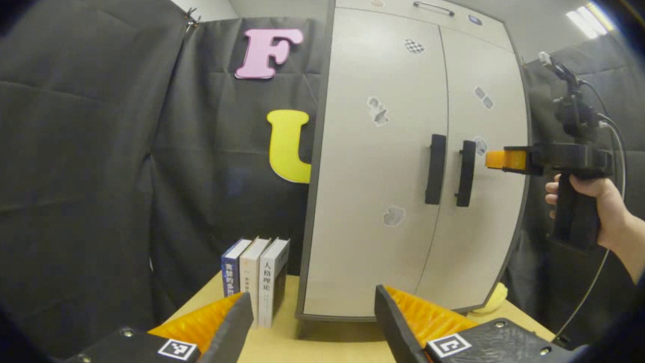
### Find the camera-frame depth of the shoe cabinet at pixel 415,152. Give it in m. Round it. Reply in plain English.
In this image, the depth of the shoe cabinet at pixel 415,152 is roughly 0.42 metres.

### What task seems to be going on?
Probably opening the cabinet doors.

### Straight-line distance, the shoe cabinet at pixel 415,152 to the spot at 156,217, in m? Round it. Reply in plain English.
The spot at 156,217 lies at a distance from the shoe cabinet at pixel 415,152 of about 0.98 metres.

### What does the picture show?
A pale two-door cabinet with dark handles stands on a table beside a few books, with gripper fingers in the foreground and a hand holding another gripper at the right.

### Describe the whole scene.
A light-coloured cabinet with stickers on its doors stands on a table, with three upright books to its left. Black fabric hangs behind, with a pink letter F and a yellow letter U on it. Orange-padded gripper fingers reach in from the bottom, and a person's hand holds another gripper device on the right.

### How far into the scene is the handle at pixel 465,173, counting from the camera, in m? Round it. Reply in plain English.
Measured from the camera, the handle at pixel 465,173 is 0.39 metres away.

